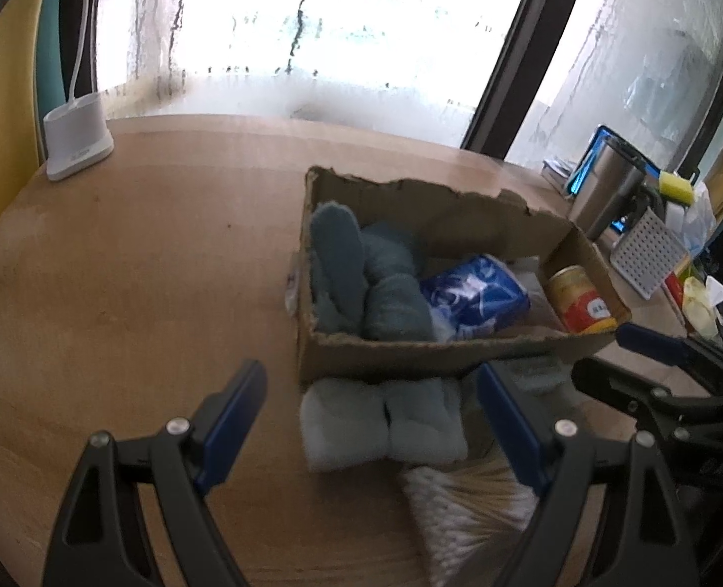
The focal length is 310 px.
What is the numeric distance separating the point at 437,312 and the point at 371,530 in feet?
0.451

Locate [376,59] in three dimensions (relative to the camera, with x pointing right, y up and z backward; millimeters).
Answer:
(22, 381, -395)

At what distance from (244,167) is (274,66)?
0.243 metres

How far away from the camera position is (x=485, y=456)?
0.538 feet

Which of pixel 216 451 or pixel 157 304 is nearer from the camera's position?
pixel 216 451

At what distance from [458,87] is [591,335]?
49.6cm

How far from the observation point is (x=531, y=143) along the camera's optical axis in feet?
1.660

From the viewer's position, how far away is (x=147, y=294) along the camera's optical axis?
17.7 centimetres

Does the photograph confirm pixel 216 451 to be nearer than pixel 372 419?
Yes

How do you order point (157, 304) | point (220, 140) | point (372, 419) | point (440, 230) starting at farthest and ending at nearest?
point (220, 140) > point (440, 230) > point (157, 304) > point (372, 419)

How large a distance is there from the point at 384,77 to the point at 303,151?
0.762 feet

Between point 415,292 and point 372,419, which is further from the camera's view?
point 415,292

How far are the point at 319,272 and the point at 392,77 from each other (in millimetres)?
458

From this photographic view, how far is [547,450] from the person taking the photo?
0.205 ft

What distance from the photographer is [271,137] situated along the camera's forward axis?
1.150 ft

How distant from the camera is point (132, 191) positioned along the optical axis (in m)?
0.232

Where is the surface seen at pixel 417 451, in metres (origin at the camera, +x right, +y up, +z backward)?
(0.027, -0.078, -0.136)

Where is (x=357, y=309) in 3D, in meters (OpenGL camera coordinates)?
(-0.002, -0.009, -0.165)

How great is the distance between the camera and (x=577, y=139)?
494 millimetres

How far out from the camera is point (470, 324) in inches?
7.03

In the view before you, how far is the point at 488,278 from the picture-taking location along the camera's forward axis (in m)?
0.196

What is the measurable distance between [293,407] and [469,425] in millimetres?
111

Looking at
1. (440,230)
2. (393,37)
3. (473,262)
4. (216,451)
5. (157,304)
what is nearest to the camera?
(216,451)
